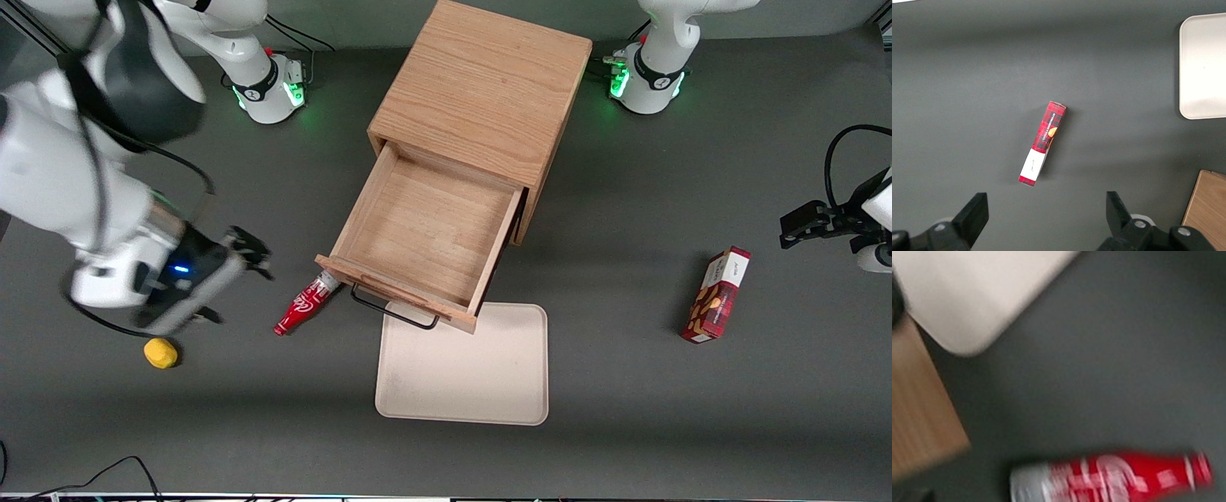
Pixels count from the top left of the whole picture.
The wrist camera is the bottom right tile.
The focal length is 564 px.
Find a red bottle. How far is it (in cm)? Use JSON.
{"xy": [1111, 485], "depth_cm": 53.1}
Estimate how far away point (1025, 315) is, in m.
0.59
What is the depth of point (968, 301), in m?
0.59
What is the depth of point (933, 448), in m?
0.33
